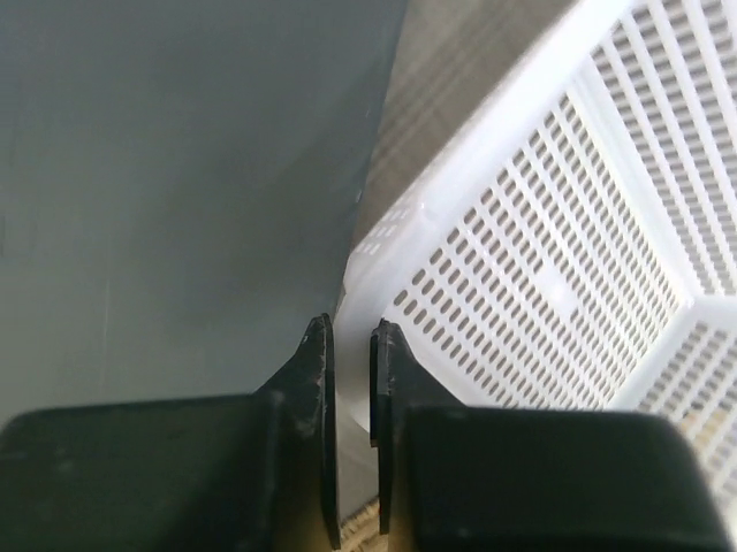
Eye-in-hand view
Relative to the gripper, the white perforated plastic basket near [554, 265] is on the right.
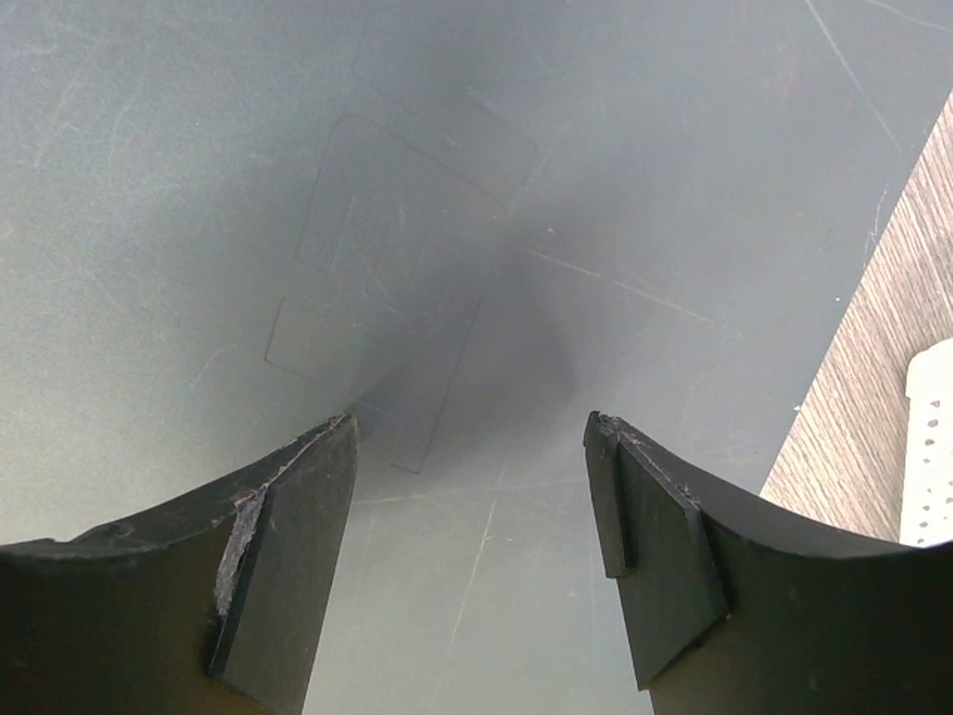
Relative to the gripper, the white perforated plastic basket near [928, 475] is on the right.
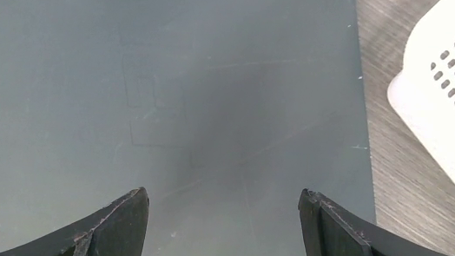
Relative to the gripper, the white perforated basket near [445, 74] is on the right.
